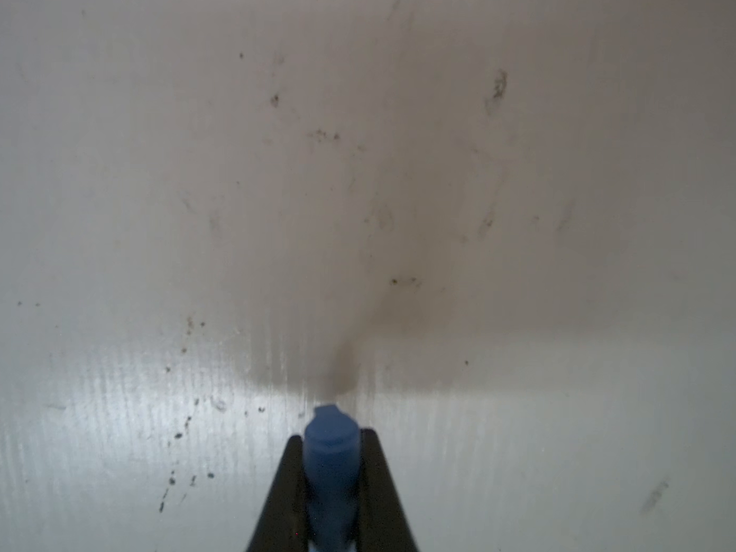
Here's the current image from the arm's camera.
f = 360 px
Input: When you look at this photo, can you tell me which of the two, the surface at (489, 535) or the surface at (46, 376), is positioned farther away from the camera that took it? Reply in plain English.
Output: The surface at (489, 535), it's more distant.
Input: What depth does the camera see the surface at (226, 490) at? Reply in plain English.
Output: I'd estimate 4.6 inches.
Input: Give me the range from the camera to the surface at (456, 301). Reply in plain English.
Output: 4.4 inches, roughly.
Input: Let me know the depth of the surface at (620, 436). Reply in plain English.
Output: I'd say 5.3 inches.
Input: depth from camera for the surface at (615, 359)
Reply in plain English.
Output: It's roughly 5.0 inches from the lens.
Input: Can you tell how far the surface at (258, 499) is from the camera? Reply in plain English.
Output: About 4.7 inches.
